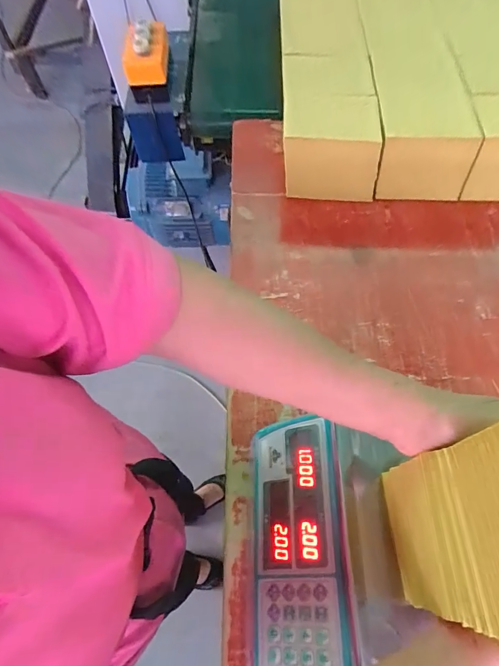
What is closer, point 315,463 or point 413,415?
point 413,415

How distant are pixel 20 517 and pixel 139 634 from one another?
0.292 metres

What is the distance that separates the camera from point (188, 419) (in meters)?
1.386

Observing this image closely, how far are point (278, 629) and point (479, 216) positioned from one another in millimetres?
731

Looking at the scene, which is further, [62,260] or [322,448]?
[322,448]

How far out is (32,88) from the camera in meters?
2.283

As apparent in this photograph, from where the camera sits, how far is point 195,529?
3.762 feet

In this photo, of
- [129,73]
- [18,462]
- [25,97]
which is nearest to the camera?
[18,462]

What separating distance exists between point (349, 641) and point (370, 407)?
232 millimetres

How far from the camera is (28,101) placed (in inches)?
95.73

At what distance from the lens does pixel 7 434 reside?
20.2 cm

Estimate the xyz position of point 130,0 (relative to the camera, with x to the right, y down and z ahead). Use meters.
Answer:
(-0.285, -0.807, 1.169)

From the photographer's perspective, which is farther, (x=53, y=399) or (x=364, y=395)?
(x=364, y=395)

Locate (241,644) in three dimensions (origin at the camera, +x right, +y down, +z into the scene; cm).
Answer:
(-0.8, 33.9, 34.9)

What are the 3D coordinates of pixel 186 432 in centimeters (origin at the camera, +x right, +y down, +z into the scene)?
(-22.3, 39.8, 137.1)

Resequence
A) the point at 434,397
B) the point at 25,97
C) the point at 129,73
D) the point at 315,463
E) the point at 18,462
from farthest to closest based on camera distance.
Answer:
1. the point at 25,97
2. the point at 129,73
3. the point at 315,463
4. the point at 434,397
5. the point at 18,462

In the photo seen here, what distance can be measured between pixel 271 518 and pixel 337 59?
79.9 cm

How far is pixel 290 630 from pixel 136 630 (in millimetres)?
168

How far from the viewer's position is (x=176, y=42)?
0.985 meters

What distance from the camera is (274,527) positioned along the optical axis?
1.235 feet

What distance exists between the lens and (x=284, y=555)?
0.356 meters

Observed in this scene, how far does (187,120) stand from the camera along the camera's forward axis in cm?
88.4

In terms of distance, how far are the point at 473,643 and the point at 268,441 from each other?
0.272 m
